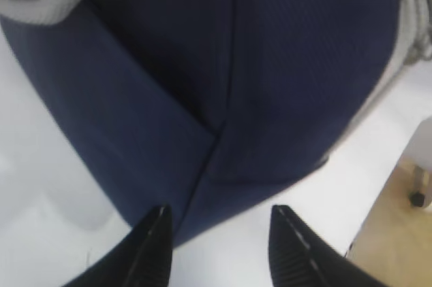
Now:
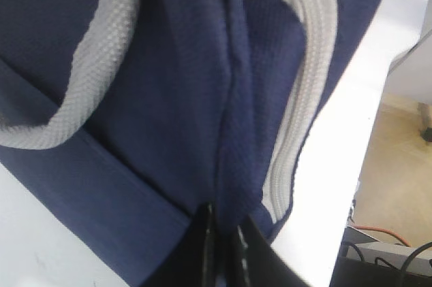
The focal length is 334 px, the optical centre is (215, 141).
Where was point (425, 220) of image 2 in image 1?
[389, 278]
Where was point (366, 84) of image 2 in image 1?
[391, 132]
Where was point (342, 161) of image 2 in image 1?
[350, 197]
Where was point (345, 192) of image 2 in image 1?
[345, 227]
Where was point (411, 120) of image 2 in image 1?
[405, 180]
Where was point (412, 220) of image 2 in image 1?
[378, 274]
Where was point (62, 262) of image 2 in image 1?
[66, 211]
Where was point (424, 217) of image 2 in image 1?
[390, 275]
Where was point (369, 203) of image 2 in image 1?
hidden
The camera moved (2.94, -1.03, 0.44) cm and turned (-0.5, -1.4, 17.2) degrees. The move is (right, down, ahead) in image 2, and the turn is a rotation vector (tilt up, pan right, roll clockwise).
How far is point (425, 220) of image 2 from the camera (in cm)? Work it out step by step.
Match in image 1: (389, 278)
Lens distortion: small
With the camera's turn undone = (389, 278) rotated by (0.5, 1.4, -17.2) degrees = (432, 217)
Disparity in x = 432 − 425 = 7 px, too small to triangulate
Depth ≈ 116.0 cm
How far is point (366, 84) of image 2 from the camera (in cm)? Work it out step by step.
Match in image 1: (391, 132)
Lens distortion: small
With the camera's turn undone = (391, 132) rotated by (0.5, 1.4, -17.2) degrees = (390, 75)
Disparity in x = 390 − 366 = 24 px
Pixels from centre = 390 − 215 = 175 px
Depth = (focal length × move right − pixels from centre × move ahead) ÷ disparity = (334 × 2.94 − 175 × 0.44) ÷ 24 = (981.96 − 77) ÷ 24 = 904.96 ÷ 24 = 37.7 cm
